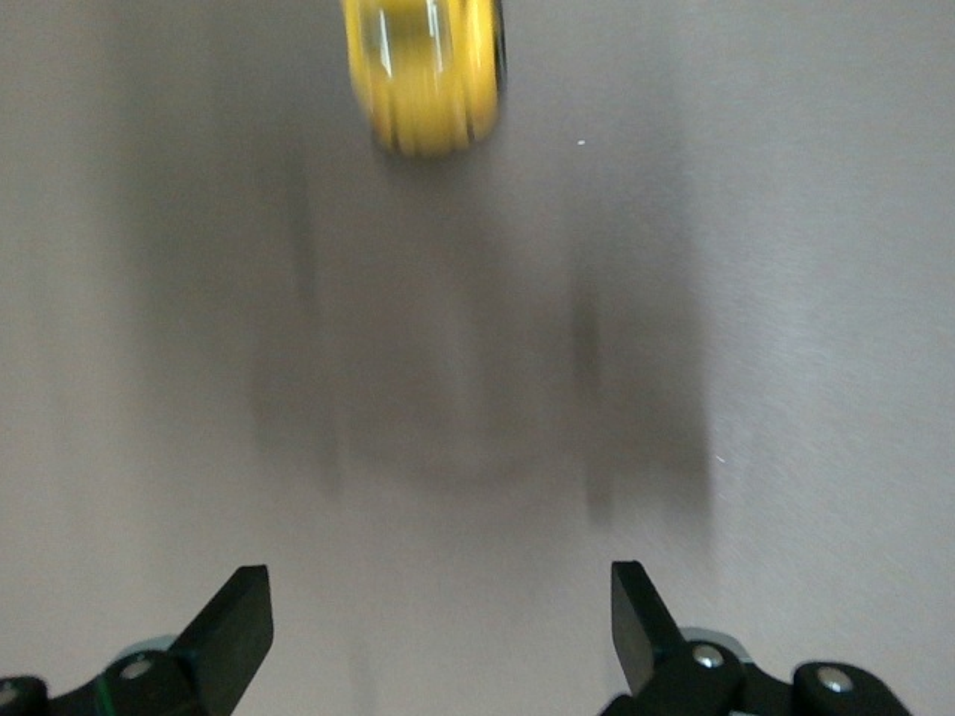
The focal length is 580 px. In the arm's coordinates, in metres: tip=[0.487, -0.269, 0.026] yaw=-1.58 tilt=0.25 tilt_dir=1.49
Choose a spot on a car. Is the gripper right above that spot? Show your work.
Car: at (426, 58)
Going straight down, the gripper lands at: (466, 535)
Error right in the image ~ -0.006 m
Error up in the image ~ 0.145 m
Image right, in the arm's axes = (cos(yaw), sin(yaw)) = (cos(-1.58), sin(-1.58)) = (-0.009, -1.000)
Image up, in the arm's axes = (-sin(yaw), cos(yaw)) = (1.000, -0.009)
Move = error right * image right + error up * image up = -0.006 * (-0.009, -1.000) + 0.145 * (1.000, -0.009) = (0.145, 0.005) m
Target = tip + move = (0.487, -0.269) + (0.145, 0.005) = (0.632, -0.264) m
Length of the move = sqrt(0.145**2 + 0.005**2) = 0.145 m
Lined up (within 0.02 m)? 0.145 >= 0.02, so no
